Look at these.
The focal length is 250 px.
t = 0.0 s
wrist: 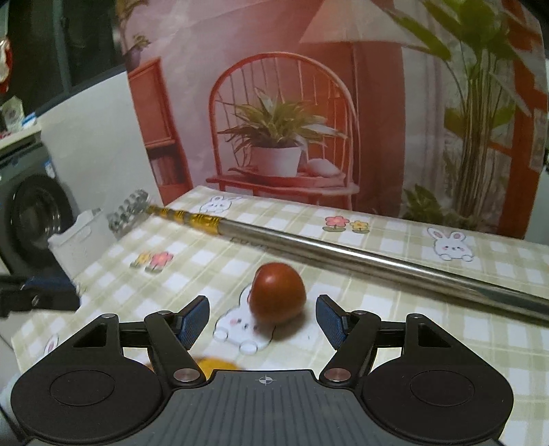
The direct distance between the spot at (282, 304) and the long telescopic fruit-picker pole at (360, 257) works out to 0.124 m.
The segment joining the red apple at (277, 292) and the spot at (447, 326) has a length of 0.196 m.
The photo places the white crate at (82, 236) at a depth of 0.985 m.
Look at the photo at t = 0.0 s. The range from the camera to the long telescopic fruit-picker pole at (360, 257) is 0.301 m.
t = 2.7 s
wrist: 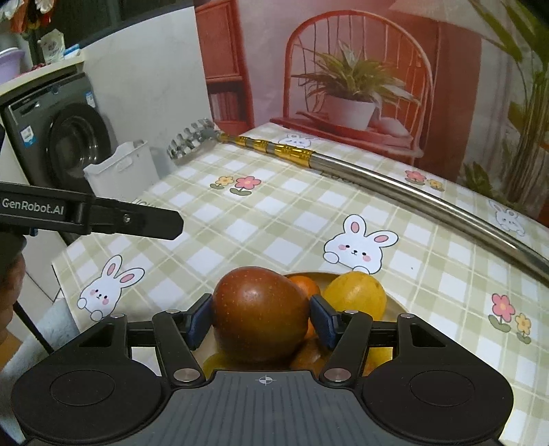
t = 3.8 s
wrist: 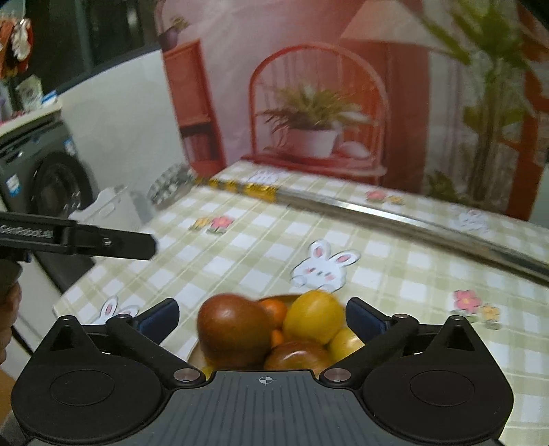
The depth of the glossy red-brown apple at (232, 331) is 0.182 m.
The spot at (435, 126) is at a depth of 0.492 m.
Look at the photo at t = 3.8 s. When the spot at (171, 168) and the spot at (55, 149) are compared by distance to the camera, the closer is the spot at (171, 168).
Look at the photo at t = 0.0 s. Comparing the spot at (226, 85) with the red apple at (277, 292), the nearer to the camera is the red apple at (277, 292).
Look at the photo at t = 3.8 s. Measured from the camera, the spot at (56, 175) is 1.035 m away.
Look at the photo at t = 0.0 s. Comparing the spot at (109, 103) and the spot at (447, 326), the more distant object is the spot at (109, 103).
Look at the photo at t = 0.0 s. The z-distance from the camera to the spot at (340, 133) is 0.545 m.
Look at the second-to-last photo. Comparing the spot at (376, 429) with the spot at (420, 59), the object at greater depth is the spot at (420, 59).
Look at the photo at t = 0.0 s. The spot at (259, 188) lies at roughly 0.736 m from the camera.
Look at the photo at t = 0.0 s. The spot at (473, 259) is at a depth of 0.284 m.
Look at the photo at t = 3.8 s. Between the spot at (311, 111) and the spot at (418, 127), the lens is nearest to the spot at (418, 127).
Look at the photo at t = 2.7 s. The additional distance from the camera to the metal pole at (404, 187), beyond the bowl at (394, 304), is 0.125 m.
